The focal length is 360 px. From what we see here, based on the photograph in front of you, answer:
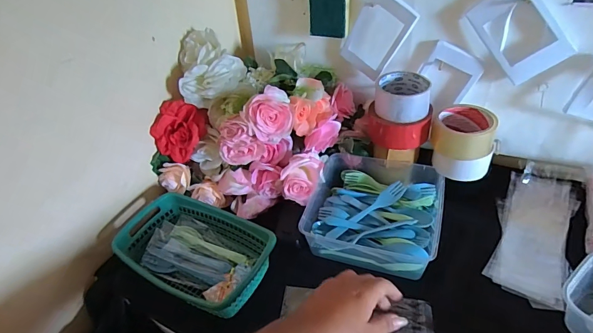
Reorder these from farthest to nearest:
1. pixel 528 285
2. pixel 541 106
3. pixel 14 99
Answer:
pixel 541 106 > pixel 528 285 > pixel 14 99

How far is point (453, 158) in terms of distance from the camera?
1.946 ft

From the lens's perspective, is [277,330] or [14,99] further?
[14,99]

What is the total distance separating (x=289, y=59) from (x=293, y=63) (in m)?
0.012

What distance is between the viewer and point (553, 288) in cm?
49.7

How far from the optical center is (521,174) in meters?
0.627

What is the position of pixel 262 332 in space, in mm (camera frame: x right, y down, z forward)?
(-35, 171, 375)

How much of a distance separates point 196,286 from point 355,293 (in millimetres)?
270

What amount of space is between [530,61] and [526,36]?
38mm

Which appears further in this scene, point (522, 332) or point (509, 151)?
point (509, 151)

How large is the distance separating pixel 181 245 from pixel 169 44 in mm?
358

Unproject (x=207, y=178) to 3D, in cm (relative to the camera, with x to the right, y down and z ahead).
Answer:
(-16.8, 2.2, 67.7)

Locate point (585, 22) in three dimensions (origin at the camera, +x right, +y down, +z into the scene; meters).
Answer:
(0.402, -0.202, 0.515)

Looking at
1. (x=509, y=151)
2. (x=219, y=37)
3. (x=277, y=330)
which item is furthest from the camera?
(x=219, y=37)

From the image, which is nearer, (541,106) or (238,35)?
(541,106)

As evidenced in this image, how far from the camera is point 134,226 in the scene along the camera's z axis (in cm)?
60.4

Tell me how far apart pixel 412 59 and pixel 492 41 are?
0.429ft

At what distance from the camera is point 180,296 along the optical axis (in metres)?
0.522

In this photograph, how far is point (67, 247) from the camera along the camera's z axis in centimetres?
57.1

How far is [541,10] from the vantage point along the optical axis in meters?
0.523

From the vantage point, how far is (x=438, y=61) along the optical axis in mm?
629

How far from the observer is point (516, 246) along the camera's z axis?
56.4 centimetres

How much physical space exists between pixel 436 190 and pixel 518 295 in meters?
0.184
